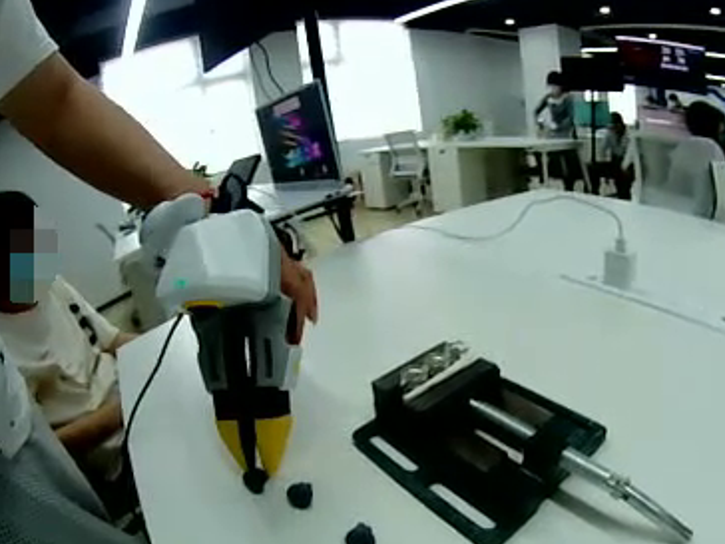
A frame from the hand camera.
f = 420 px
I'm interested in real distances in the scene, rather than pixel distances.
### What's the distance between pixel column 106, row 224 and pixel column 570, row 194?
around 4.079 metres

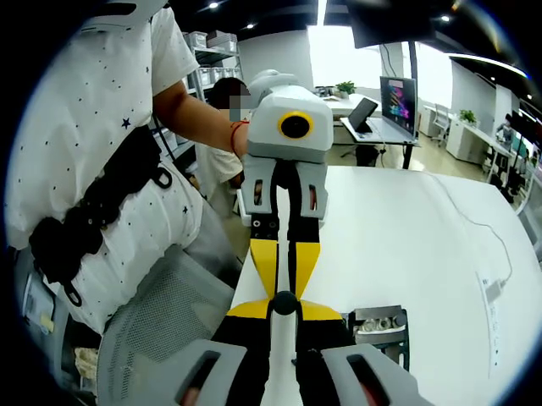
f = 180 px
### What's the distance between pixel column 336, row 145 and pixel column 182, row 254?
around 2.956 metres

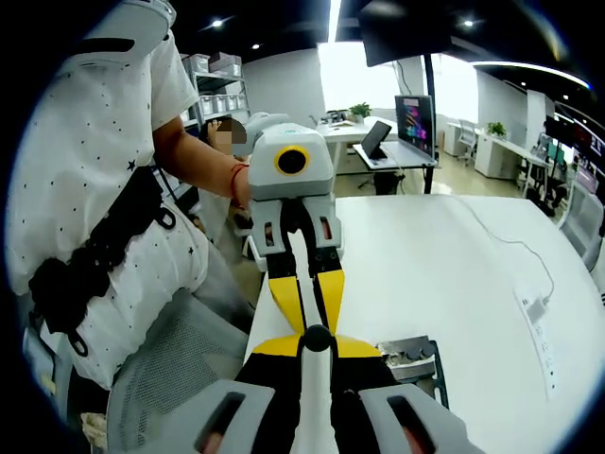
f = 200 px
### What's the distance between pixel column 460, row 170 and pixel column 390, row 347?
around 3.631 metres

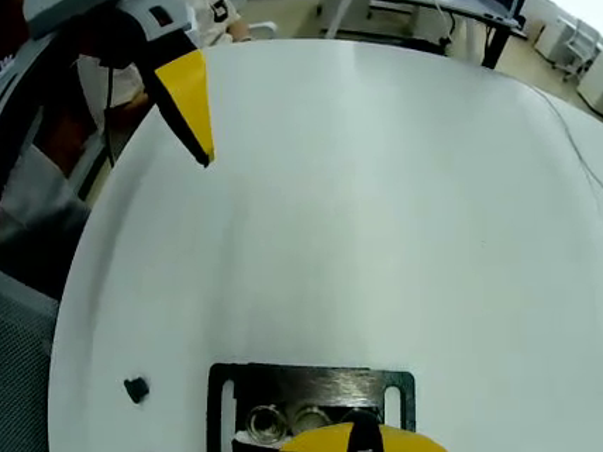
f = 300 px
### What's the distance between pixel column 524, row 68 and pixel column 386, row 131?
around 3.187 metres

